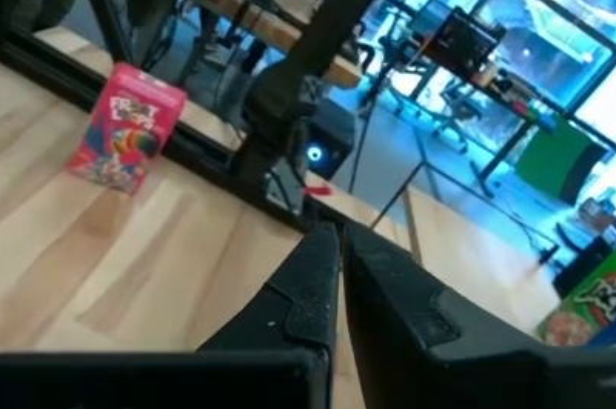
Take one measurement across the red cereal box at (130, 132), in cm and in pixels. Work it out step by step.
Actual span ≈ 7.2 cm
Opposite edges: (92, 114), (160, 147)
Span in pixels = √((160 − 92)² + (147 − 114)²) = 76 px
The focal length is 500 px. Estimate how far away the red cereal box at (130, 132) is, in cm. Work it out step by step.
Distance from the camera = focal length × actual span / span in pixels = 500 × 7.2 / 76 = 47.4 cm
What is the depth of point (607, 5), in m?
4.094
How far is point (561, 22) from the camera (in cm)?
414.2
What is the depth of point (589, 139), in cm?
407.7
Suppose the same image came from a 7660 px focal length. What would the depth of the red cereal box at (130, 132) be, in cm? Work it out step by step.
Distance from the camera = focal length × actual span / span in pixels = 7660 × 7.2 / 76 = 725.7 cm
